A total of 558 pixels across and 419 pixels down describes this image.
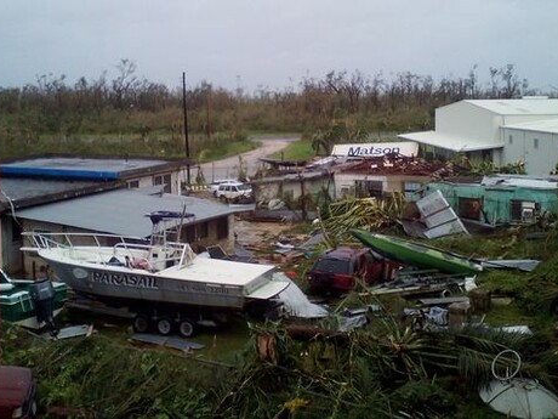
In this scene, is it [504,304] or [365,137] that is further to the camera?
[365,137]

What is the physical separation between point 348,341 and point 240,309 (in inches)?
162

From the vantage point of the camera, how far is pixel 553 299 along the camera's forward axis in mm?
14738

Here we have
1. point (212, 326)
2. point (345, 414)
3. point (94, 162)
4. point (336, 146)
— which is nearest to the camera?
point (345, 414)

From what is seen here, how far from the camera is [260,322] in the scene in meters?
15.1

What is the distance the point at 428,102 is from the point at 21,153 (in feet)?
142

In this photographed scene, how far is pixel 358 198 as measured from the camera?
27286 mm

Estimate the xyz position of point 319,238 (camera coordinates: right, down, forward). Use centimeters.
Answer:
(129, 92, 2355)

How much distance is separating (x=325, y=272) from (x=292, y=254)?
510 cm

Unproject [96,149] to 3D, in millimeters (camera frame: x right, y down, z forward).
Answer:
(-12034, -3920, 48330)

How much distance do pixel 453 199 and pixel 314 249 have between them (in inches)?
219

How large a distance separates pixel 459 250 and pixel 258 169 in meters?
22.3

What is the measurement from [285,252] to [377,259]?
4.51 meters

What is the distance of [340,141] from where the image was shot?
48.3 meters

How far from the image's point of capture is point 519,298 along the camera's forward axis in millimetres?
15828

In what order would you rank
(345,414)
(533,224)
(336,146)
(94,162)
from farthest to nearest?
(336,146)
(94,162)
(533,224)
(345,414)

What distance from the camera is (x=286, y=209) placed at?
29783mm

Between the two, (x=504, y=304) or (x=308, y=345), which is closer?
(x=308, y=345)

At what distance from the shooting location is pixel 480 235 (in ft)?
76.0

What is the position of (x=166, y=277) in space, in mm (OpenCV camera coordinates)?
(-2196, 1329, 14396)

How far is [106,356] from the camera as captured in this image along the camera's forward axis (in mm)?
10725

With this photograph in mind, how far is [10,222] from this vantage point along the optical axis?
1860cm

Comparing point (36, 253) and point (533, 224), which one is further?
point (533, 224)
